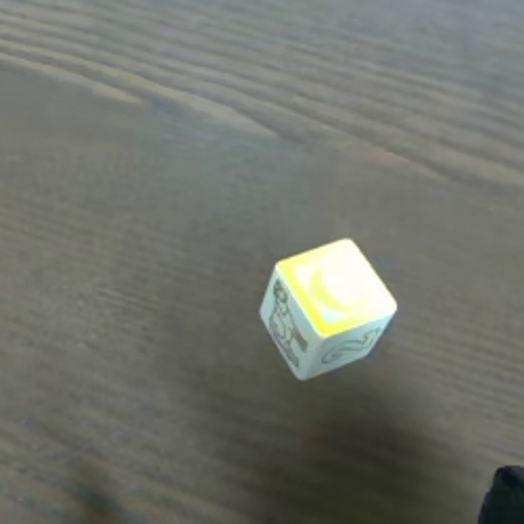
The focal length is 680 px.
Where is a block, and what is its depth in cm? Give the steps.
Position in the image: (328, 305)
Opposite edges: (272, 334), (380, 279)
Span in pixels = sqrt((380 - 272)^2 + (334 - 279)^2) = 121 px
Actual span ≈ 3.9 cm
Depth = focal length * actual span / span in pixels = 680 * 3.9 / 121 = 21.9 cm
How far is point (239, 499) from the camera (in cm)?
20.1
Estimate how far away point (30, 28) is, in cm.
32.5
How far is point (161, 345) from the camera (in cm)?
22.9
